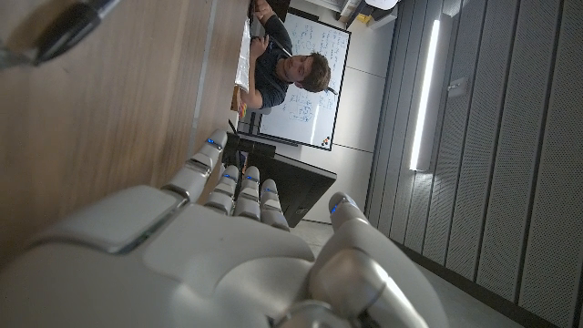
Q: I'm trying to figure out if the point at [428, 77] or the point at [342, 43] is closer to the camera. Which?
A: point at [428, 77]
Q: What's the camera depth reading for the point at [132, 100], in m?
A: 0.13
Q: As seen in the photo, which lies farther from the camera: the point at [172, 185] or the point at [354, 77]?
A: point at [354, 77]
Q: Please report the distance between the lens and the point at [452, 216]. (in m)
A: 1.45
